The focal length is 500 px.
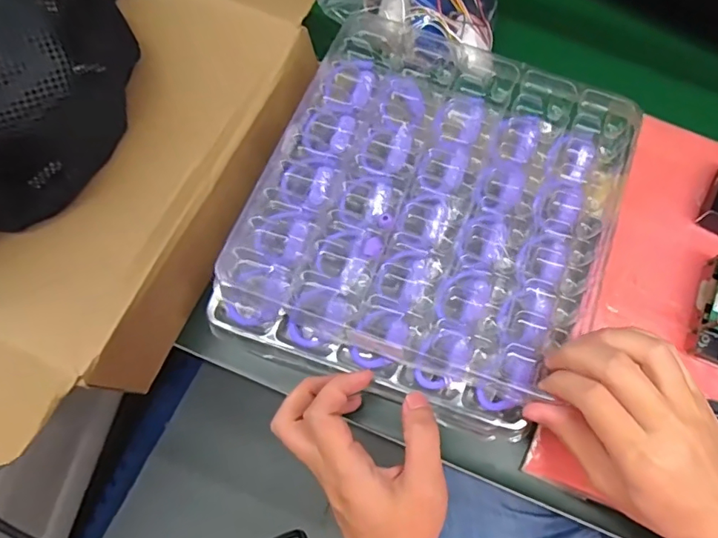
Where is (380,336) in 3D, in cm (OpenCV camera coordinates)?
(1.9, 5.1, 37.8)

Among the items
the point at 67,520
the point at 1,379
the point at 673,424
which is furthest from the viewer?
the point at 67,520

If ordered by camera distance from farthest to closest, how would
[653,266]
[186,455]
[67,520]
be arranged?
[186,455]
[67,520]
[653,266]

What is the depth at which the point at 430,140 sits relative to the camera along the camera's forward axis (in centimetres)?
40.8

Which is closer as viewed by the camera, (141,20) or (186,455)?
(141,20)

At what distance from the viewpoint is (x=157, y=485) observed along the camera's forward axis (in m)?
1.156

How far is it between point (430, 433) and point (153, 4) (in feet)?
1.300

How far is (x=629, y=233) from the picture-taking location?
1.381ft

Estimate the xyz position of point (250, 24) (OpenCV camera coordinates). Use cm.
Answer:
(-8.3, -19.6, 42.4)

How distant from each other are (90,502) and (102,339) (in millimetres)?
902

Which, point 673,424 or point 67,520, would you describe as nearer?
point 673,424

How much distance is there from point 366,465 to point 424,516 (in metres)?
0.051

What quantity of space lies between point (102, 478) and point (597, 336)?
111.5 cm

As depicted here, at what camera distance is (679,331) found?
0.392 m

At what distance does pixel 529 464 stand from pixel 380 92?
325 millimetres

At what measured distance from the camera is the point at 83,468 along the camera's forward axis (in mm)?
1023

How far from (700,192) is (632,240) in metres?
0.084

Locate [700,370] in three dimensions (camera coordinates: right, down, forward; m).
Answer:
(0.287, 0.086, 0.382)

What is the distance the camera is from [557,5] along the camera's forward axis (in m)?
0.489

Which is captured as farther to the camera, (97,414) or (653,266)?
(97,414)

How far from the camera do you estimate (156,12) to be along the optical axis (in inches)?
17.01

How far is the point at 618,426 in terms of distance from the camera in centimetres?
26.3

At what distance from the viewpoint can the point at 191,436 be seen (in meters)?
1.168
